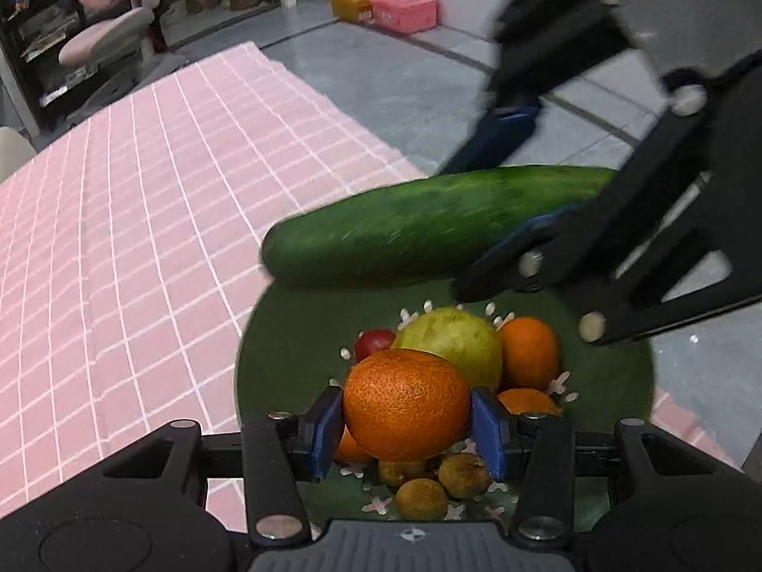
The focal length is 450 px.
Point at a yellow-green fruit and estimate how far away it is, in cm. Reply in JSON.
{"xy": [458, 338], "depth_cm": 21.4}
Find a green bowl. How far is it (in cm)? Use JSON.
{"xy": [289, 345], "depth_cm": 23.6}
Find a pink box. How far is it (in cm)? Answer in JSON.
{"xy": [403, 8], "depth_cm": 162.8}
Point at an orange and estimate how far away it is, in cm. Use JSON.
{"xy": [406, 404], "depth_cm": 13.4}
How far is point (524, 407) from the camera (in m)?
0.202
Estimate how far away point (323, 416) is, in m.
0.121
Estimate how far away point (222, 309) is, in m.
0.315
